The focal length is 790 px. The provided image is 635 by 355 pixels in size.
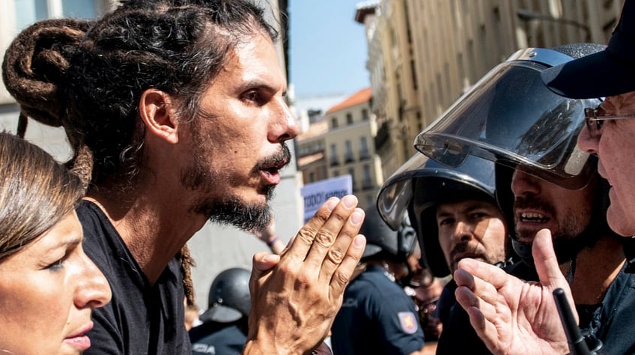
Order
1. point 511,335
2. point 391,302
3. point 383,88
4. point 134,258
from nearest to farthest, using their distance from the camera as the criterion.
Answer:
1. point 511,335
2. point 134,258
3. point 391,302
4. point 383,88

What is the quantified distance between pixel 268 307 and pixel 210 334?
3.12 m

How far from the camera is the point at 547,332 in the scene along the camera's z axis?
6.75ft

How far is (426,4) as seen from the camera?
3770cm

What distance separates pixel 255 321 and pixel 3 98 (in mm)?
6683

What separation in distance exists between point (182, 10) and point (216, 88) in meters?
0.30

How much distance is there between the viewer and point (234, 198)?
101 inches

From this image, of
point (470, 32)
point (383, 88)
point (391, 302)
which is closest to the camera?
point (391, 302)

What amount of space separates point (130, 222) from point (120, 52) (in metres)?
0.57

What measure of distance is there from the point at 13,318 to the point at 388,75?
184 ft

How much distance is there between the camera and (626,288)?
7.69 feet

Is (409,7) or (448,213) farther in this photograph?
(409,7)

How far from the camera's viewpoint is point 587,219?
268 centimetres

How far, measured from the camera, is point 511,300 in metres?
2.09

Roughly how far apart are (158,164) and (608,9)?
45.6 feet

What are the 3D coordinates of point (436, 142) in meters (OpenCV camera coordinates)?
(0.45, -0.13, 3.01)

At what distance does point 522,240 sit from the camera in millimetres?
2790

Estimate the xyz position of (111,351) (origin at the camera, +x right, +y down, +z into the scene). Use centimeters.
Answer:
(-57, 48, 216)

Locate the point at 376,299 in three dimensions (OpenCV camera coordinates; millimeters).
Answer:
(333, 689, 4474)

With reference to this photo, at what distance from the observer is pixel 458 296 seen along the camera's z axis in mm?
2063

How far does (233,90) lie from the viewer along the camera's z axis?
2.61 metres

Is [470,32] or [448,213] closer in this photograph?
[448,213]

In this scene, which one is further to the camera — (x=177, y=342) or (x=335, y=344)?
(x=335, y=344)
